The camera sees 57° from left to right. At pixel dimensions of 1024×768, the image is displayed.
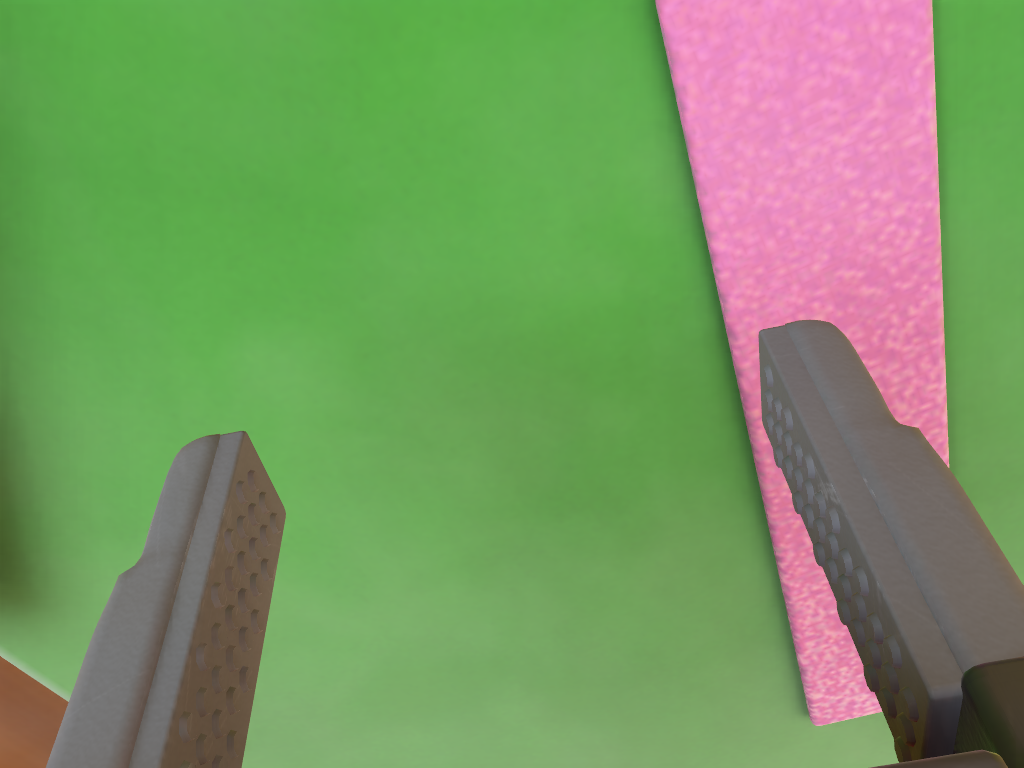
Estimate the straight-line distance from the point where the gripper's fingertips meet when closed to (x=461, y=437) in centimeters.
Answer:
6.3

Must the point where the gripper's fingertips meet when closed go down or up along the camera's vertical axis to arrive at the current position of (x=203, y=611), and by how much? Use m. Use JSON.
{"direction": "down", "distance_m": 0.019}

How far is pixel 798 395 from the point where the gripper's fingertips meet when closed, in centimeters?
4.0

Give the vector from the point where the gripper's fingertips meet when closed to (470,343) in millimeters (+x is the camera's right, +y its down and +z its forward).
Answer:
(-7, -13, 48)

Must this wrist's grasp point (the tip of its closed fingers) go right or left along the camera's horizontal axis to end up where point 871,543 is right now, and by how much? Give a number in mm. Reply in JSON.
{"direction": "right", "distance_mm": 36}

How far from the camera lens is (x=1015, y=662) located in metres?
0.078

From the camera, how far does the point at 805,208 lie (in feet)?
0.527

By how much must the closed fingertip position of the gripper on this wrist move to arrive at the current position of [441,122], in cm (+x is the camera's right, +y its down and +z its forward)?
(-1.1, -4.8, 2.1)

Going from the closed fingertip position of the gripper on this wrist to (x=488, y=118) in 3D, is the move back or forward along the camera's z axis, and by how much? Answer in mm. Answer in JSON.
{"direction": "forward", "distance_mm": 21}

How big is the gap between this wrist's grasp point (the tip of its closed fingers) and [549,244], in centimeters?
4.8

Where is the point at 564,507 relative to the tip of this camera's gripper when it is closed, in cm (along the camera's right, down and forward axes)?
(1.2, 2.2, 7.7)

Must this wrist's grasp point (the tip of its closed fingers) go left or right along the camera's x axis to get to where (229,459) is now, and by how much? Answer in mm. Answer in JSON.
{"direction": "left", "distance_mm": 36}

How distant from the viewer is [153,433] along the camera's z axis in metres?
0.187

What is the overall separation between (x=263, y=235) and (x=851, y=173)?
100 mm

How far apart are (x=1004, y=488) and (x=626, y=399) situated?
0.093 meters

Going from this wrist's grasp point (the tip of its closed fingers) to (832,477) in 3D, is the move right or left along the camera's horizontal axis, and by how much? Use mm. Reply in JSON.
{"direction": "right", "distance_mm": 35}

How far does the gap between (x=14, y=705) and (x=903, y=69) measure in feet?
0.921

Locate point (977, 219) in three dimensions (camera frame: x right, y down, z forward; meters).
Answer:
(0.083, -0.029, 0.169)

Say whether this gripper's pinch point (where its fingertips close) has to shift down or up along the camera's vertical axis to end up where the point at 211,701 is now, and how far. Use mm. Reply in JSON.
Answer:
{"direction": "down", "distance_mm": 28}

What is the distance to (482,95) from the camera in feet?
0.490
